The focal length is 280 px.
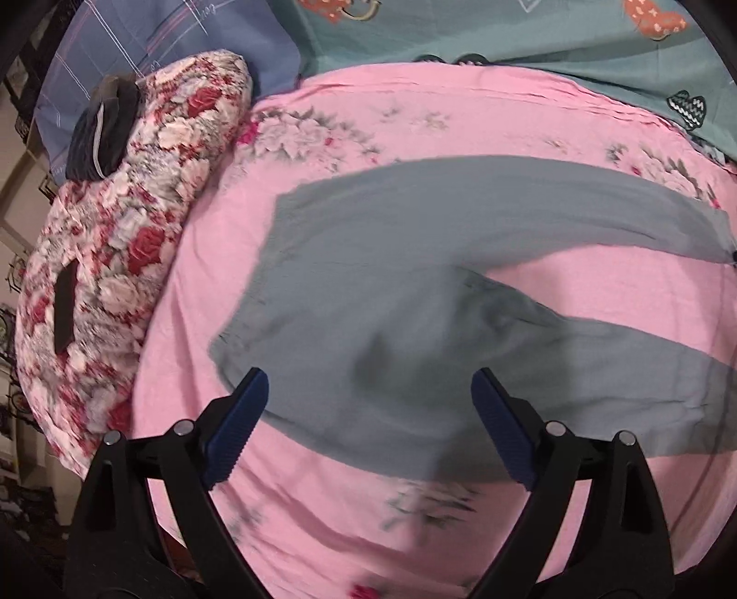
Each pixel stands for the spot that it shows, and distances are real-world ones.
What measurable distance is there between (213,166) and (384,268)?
1.265ft

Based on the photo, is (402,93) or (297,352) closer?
(297,352)

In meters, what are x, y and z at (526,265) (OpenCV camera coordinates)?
(0.146, -0.026, 0.230)

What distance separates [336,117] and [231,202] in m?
0.212

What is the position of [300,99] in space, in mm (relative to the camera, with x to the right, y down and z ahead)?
(-127, -363, 429)

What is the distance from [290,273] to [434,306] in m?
0.145

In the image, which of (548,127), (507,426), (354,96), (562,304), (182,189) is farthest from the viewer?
(354,96)

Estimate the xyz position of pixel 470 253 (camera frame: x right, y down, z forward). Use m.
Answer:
(0.094, -0.037, 0.248)

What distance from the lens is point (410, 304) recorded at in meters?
0.240

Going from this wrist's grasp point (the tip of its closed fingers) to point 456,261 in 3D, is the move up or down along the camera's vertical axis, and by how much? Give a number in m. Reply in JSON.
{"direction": "up", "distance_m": 0.064}

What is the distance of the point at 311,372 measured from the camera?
0.236m

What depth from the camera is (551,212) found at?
0.244m

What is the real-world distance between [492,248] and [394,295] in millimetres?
103

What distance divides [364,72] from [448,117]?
20.3cm

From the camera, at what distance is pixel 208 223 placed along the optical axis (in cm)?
36.0

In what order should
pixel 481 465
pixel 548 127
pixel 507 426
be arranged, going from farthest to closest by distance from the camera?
pixel 548 127 > pixel 481 465 > pixel 507 426

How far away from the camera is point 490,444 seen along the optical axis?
0.175 m

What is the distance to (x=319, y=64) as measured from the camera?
0.453 m

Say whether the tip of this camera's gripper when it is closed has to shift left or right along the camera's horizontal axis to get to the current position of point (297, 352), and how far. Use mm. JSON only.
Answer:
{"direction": "left", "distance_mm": 63}

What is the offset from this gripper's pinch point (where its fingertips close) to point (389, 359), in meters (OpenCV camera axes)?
(0.018, 0.018, 0.095)

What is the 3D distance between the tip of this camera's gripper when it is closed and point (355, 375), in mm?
102

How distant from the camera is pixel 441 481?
0.174 meters

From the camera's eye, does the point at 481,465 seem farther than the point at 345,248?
No

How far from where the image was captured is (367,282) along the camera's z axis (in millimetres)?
257

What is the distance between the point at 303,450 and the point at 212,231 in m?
0.309

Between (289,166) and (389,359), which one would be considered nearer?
(389,359)

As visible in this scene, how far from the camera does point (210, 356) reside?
0.887 ft
